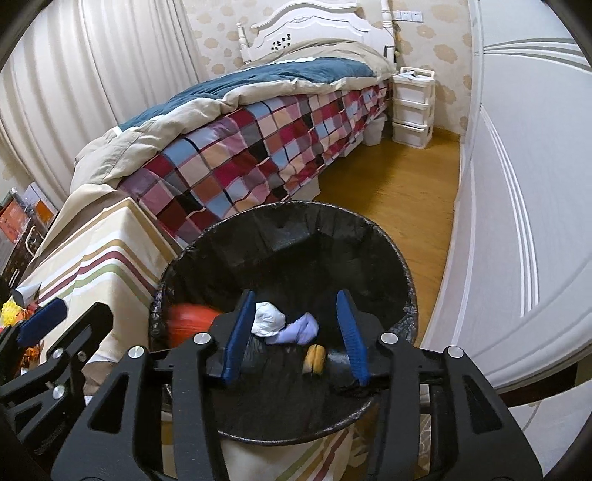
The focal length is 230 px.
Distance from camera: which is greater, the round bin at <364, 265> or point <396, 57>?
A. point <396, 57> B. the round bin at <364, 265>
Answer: A
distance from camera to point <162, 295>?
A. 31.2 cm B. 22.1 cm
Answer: B
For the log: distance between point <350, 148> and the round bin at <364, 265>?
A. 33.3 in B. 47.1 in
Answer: B
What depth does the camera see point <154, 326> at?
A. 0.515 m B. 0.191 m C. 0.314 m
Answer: B
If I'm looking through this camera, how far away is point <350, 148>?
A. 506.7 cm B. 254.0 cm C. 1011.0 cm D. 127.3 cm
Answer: D
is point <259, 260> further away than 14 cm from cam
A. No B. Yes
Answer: B
